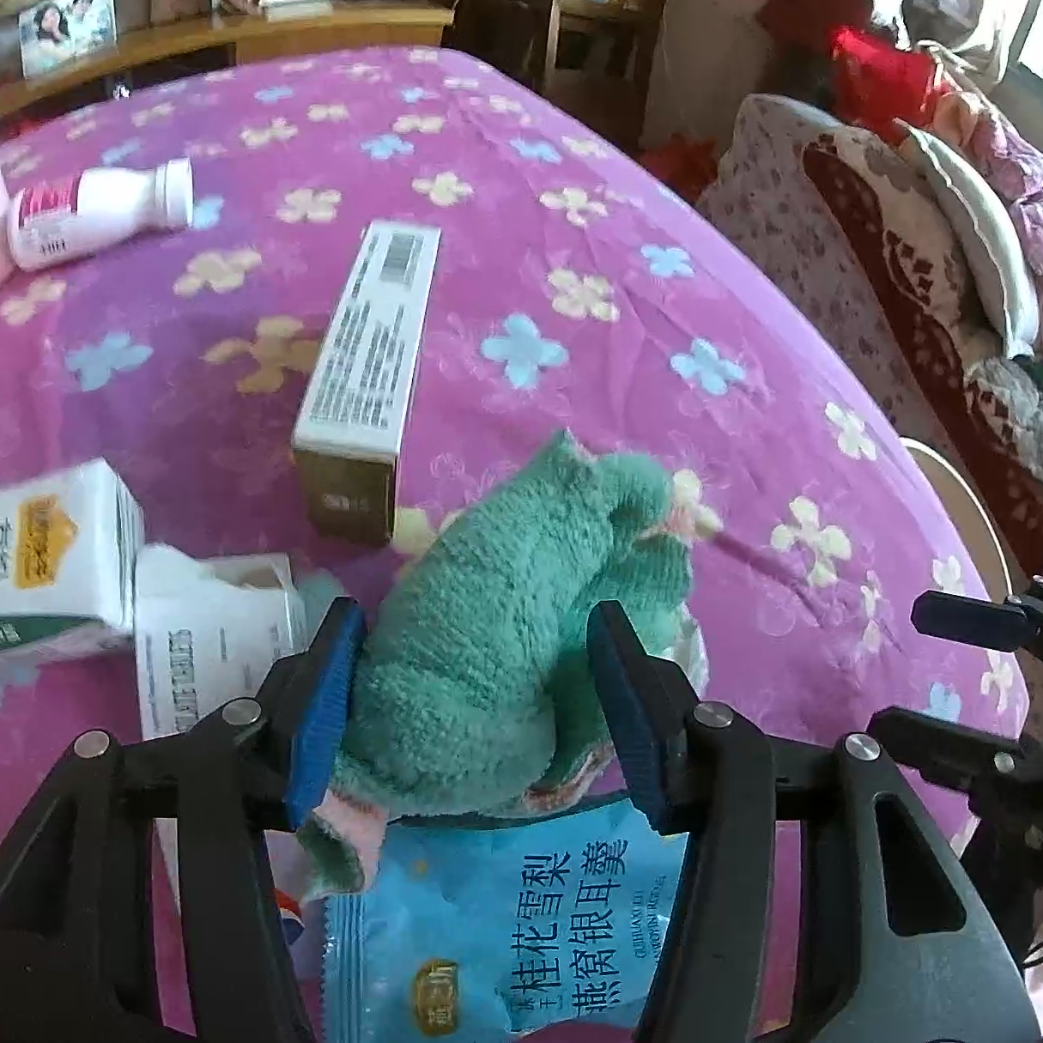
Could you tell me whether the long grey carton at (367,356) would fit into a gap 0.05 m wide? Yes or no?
yes
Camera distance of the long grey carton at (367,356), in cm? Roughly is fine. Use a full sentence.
In this image, the depth of the long grey carton at (367,356) is roughly 14 cm.
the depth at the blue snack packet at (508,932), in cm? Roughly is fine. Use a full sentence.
The blue snack packet at (508,932) has a depth from the camera of 10 cm.
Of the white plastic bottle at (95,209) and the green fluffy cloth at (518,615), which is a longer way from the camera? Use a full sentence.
From the camera's viewpoint, the farther of the white plastic bottle at (95,209) and the green fluffy cloth at (518,615) is the white plastic bottle.
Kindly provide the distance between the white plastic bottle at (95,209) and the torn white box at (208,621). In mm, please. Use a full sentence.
The segment joining the white plastic bottle at (95,209) and the torn white box at (208,621) has a length of 229 mm.
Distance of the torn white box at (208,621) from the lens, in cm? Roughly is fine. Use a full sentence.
The torn white box at (208,621) has a depth from the camera of 12 cm.
